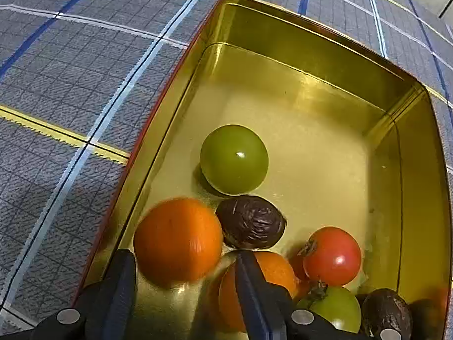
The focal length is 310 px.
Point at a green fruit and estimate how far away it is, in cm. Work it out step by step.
Pixel: (232, 153)
Endpoints: (204, 176), (262, 143)
Size in pixels = sqrt((262 - 204)**2 + (176 - 143)**2) = 67 px
Real size ~ 3.4 cm
Distance from the camera = focal length * real size / size in pixels = 310 * 3.4 / 67 = 15.7 cm
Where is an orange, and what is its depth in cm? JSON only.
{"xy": [277, 269], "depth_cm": 12.6}
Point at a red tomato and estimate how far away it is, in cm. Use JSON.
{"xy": [332, 254], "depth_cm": 13.4}
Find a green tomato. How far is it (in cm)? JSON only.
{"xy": [340, 307], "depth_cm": 11.8}
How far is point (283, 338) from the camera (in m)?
0.070
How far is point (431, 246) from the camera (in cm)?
13.6
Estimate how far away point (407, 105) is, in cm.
19.4
